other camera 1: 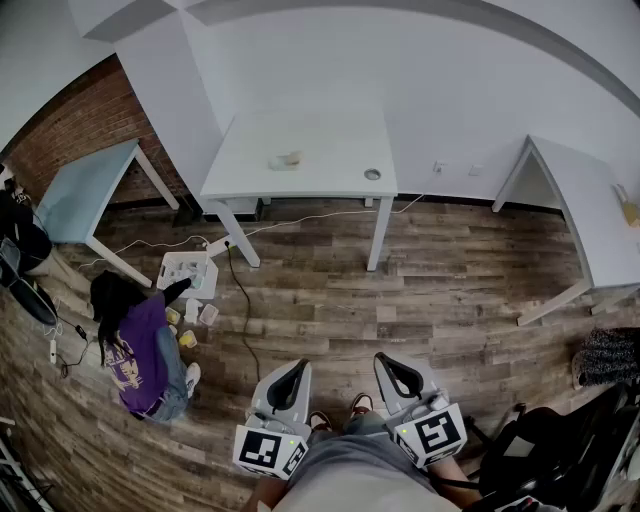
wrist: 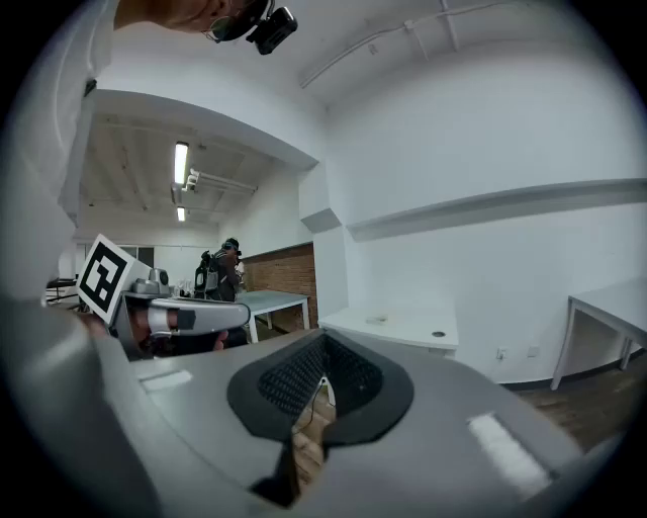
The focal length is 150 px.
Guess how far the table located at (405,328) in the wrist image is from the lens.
approx. 0.70 metres
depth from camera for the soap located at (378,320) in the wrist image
approx. 0.82 metres
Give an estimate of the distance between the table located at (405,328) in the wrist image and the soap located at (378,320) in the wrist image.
approx. 0.16 metres
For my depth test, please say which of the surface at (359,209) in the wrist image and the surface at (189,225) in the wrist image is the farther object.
the surface at (189,225) in the wrist image
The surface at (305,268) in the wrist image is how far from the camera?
approx. 2.00 metres
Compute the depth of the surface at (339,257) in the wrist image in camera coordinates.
approx. 1.37 metres
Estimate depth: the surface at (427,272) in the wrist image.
approx. 1.03 metres
